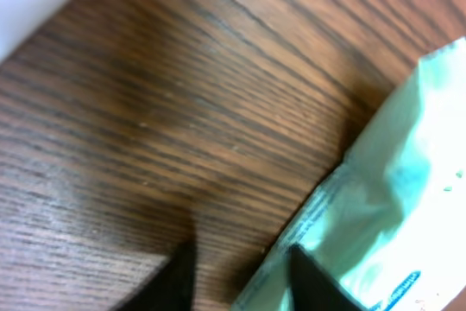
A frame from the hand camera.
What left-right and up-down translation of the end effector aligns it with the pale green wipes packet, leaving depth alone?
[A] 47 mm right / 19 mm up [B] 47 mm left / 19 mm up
[A] 47 mm right / 19 mm up
